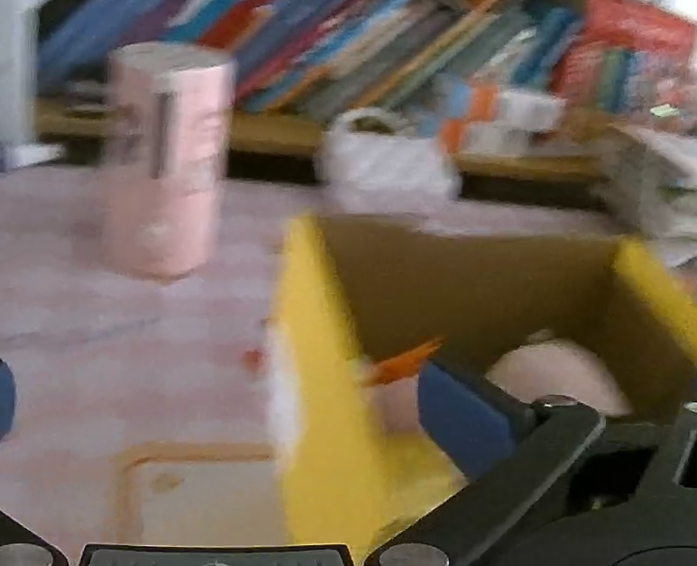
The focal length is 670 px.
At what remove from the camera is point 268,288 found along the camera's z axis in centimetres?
51.6

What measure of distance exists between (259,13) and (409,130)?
8.22 inches

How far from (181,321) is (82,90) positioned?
324 millimetres

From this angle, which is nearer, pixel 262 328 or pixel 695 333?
pixel 695 333

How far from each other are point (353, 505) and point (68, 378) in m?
0.225

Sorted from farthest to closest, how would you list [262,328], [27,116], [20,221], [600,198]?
[600,198], [27,116], [20,221], [262,328]

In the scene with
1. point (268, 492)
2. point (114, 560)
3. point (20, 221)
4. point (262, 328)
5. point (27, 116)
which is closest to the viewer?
point (114, 560)

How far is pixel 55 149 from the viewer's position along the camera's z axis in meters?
0.609

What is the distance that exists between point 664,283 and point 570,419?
1.144ft

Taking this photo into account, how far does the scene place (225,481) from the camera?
34.7 centimetres

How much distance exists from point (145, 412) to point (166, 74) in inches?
8.47

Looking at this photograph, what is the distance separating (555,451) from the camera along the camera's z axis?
8.7 cm

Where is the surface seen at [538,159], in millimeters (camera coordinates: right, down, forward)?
(235, -144, 791)

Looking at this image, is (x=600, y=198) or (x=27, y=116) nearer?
(x=27, y=116)

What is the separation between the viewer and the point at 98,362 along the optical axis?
1.316ft

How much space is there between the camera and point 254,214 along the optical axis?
24.31 inches

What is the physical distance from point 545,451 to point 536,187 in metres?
0.780

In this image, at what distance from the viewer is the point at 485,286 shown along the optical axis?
0.424 m

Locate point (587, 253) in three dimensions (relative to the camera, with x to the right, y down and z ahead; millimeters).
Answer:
(161, -16, 432)

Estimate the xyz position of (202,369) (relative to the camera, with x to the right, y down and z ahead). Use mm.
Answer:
(-91, 56, 420)

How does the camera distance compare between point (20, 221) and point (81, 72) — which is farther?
point (81, 72)

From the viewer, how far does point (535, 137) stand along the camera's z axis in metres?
0.790

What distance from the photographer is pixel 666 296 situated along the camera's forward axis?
0.396m
